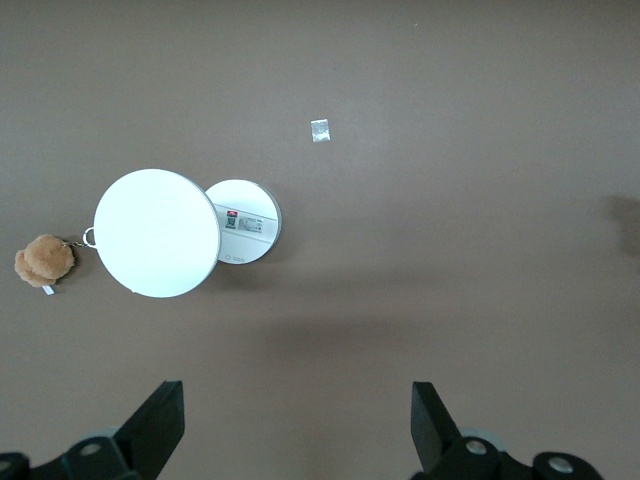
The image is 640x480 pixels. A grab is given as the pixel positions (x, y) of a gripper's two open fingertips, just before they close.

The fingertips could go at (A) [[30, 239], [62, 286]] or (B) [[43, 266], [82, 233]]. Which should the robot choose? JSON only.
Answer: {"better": "A", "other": "finger_hits_object"}

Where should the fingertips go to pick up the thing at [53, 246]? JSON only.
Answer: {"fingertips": [[33, 233], [66, 286]]}

